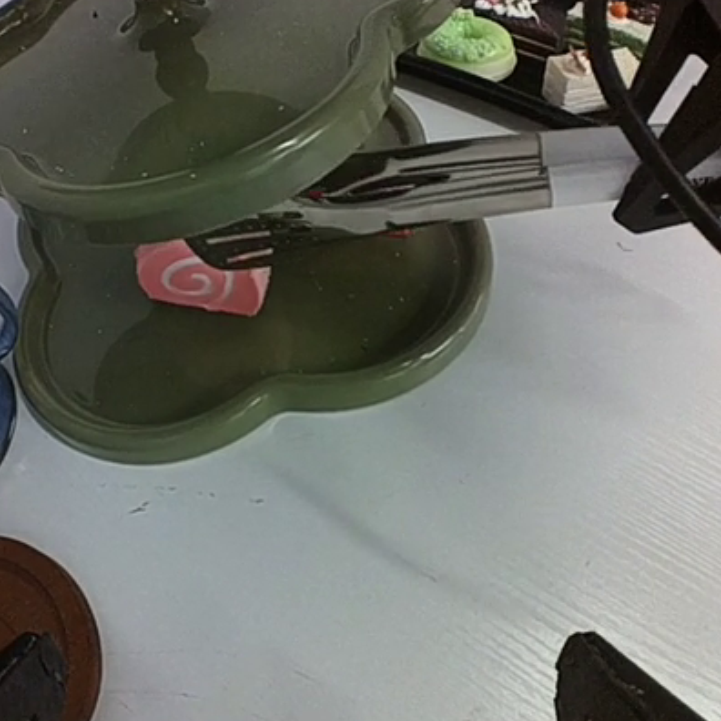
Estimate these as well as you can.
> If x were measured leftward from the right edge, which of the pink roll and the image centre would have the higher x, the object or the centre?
the object
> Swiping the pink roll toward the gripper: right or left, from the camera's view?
right
